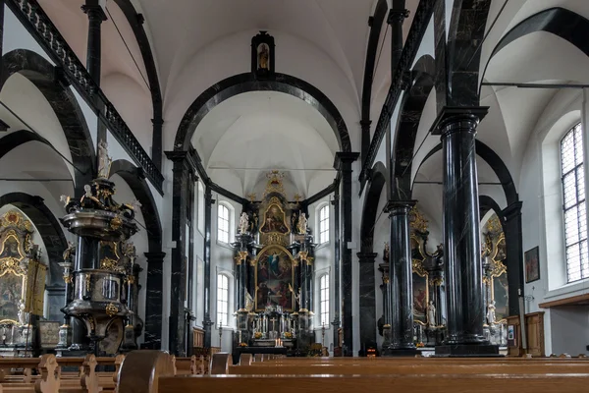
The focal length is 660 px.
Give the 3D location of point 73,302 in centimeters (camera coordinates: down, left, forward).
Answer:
(172, 361, 1074)

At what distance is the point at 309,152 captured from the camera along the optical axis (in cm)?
2741

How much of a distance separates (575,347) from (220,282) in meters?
16.0

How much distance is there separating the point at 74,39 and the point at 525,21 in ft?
33.6

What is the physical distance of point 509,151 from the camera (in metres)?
15.4

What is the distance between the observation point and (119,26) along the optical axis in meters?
16.1

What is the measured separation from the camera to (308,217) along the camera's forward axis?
28469 mm

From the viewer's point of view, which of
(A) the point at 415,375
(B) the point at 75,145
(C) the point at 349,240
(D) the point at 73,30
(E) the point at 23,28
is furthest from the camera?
(C) the point at 349,240

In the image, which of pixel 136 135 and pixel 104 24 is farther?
pixel 136 135

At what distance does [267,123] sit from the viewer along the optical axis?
84.7 ft

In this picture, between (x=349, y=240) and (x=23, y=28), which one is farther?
(x=349, y=240)

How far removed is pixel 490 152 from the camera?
15844 mm

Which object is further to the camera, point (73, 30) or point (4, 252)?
point (4, 252)

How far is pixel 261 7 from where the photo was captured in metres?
18.3

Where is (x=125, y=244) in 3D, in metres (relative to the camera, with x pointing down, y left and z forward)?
(1.26, 4.48, 17.42)

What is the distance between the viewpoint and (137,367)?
137 cm

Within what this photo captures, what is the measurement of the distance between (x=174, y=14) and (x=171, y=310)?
7.79 meters

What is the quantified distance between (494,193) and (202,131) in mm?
10734

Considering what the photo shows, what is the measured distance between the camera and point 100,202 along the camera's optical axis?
10875 mm

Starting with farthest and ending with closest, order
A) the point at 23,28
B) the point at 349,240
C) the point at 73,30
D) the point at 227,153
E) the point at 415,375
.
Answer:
the point at 227,153, the point at 349,240, the point at 73,30, the point at 23,28, the point at 415,375

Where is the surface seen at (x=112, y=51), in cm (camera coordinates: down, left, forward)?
(-369, 464, 1677)

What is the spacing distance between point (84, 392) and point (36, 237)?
1611 cm

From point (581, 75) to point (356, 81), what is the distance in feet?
24.2
